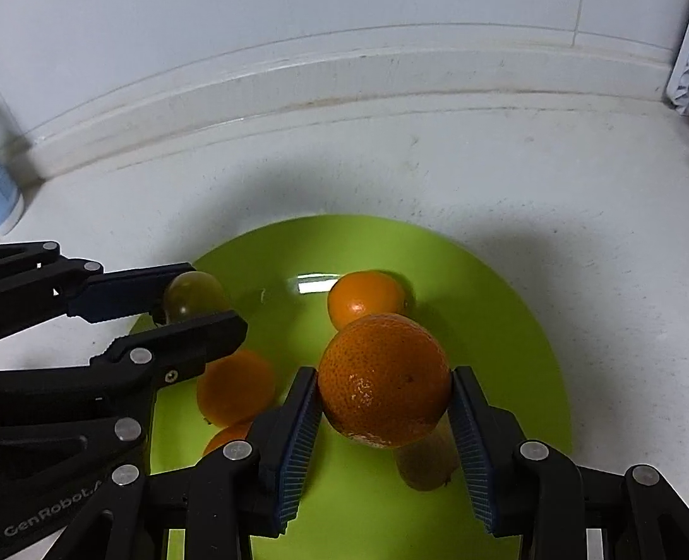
Of the pair the small brownish fruit at (424, 463) and the large orange mandarin at (384, 381), the one farther out is the small brownish fruit.
Of the pair the spot at pixel (608, 426) and the spot at pixel (270, 19), the one farther out is the spot at pixel (270, 19).
Of the pair the spot at pixel (224, 107) and the spot at pixel (513, 256), the one farther out is the spot at pixel (224, 107).
Of the pair the spot at pixel (301, 346) and the spot at pixel (451, 216), the one farther out is the spot at pixel (451, 216).
The scene depth at the spot at pixel (555, 33) is 260 mm.
The straight-line distance between the large orange mandarin at (384, 381) and the small brownish fruit at (424, 463) is 58 mm.
The Euclidean distance from the spot at pixel (451, 216) to the spot at pixel (224, 107) measures 225 mm.
